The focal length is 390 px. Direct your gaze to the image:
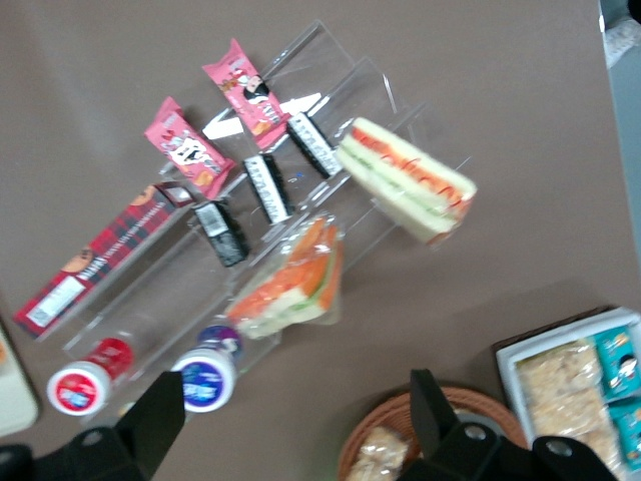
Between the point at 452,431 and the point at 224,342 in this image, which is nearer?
the point at 452,431

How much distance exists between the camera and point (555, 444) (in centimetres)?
9.0

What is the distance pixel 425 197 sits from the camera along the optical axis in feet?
1.038

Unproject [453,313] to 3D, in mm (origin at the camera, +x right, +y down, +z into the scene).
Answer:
(195, 109, 585)

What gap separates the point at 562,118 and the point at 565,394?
0.390 metres

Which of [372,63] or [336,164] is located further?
[372,63]

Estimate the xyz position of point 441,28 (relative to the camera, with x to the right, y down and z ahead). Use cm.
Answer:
(15.7, -28.8, 51.8)

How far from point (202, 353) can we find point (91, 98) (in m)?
0.394

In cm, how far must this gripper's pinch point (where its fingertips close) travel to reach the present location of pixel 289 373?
46.4

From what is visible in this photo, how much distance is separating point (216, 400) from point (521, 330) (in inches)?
18.57

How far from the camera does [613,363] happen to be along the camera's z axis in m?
0.552

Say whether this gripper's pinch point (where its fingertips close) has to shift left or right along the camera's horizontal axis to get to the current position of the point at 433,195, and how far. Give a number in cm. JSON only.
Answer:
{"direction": "right", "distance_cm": 9.8}

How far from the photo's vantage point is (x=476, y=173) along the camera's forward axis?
552mm

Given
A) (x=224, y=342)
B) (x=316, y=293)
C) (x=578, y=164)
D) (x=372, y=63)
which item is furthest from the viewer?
(x=578, y=164)

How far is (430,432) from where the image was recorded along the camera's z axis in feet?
0.361

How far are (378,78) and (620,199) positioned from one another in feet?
1.314

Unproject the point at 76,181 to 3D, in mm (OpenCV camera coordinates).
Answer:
(-344, -82, 530)

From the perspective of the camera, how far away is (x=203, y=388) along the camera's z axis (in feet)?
1.120

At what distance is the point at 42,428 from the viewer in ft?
1.928

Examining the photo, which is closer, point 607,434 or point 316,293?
point 316,293

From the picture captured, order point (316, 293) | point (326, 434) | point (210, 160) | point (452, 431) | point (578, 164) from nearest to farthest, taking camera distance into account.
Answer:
point (452, 431) → point (316, 293) → point (210, 160) → point (578, 164) → point (326, 434)

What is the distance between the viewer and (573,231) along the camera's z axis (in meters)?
0.571

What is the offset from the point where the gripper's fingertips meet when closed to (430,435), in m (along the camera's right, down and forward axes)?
(0.040, 0.003, -0.045)

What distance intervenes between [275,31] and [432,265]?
0.390m

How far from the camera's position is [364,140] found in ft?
1.224

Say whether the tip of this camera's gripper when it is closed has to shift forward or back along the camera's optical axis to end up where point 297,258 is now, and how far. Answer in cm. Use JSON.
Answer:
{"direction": "forward", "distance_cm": 16.9}

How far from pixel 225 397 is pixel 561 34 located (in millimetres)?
619
